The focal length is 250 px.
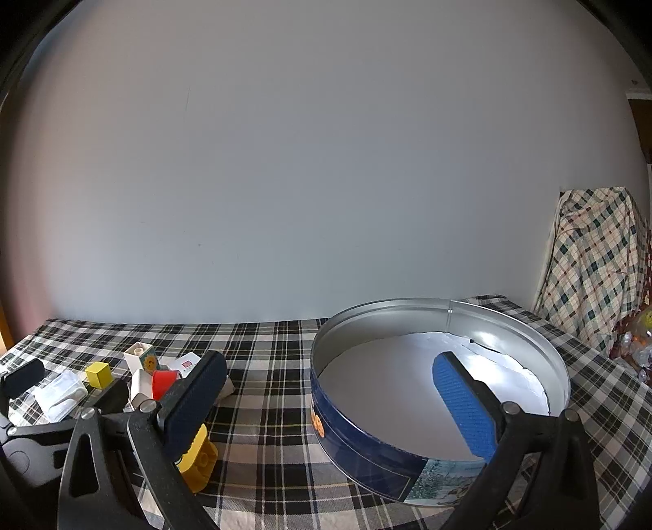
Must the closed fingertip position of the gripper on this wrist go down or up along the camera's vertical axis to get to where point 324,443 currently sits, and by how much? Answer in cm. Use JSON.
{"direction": "down", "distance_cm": 9.4}

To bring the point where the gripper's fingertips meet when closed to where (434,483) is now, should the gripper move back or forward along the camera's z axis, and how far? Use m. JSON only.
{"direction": "back", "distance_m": 0.030}

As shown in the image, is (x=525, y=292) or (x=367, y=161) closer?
(x=367, y=161)

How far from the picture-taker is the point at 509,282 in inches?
19.54

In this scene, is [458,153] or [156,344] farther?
[458,153]

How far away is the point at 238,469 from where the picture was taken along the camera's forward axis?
14.9 cm

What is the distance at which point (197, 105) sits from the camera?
29.9 cm

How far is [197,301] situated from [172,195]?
0.614 feet

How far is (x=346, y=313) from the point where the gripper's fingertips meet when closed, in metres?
0.17

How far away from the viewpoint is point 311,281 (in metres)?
0.41

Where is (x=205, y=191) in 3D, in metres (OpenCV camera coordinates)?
(-0.198, -0.144, 0.349)

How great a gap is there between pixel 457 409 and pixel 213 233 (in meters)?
0.40

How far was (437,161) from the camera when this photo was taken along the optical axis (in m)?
0.39

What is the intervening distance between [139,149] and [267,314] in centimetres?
38.9

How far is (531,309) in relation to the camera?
1.761 ft

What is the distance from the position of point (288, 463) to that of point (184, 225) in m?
0.37

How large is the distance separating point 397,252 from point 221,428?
1.226 ft

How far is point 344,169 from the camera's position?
372 mm

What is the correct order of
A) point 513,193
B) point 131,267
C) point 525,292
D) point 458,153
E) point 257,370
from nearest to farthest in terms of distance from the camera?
point 257,370 < point 131,267 < point 458,153 < point 513,193 < point 525,292

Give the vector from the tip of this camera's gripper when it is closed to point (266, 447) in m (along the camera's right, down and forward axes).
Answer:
(-0.055, 0.107, 0.048)

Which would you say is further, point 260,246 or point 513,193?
point 513,193

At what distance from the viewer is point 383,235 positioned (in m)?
0.41

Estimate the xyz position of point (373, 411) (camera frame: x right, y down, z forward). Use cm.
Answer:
(4.4, 12.6, 21.6)

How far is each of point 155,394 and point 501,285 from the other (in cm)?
65.6

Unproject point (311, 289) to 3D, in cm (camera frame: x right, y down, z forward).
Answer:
(-2.9, 1.5, 41.8)

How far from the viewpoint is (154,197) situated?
33.6cm

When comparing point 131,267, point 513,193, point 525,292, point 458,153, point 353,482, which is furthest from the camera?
point 525,292
